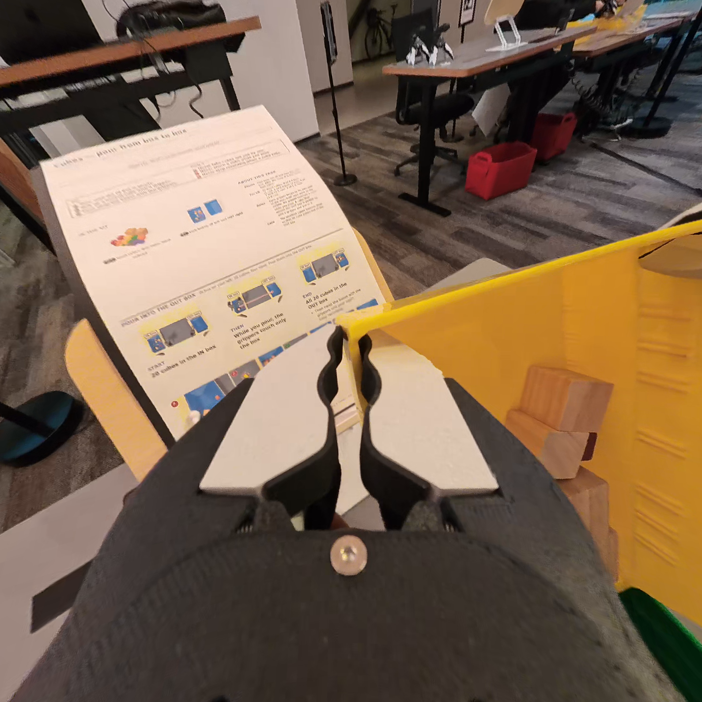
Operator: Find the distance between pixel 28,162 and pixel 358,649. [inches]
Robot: Roughly 172.6 inches in a straight line.
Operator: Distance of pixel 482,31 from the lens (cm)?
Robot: Roughly 380.3 centimetres.
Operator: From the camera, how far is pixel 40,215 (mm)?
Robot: It's 1789 millimetres away.
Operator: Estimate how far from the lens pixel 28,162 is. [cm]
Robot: About 271.9 centimetres from the camera.
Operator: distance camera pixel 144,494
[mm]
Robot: Close to 62 millimetres.
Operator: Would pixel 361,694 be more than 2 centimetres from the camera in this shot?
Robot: yes
